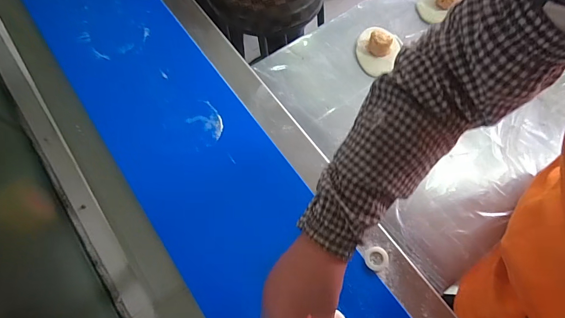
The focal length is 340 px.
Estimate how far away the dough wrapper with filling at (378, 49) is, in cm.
60.2
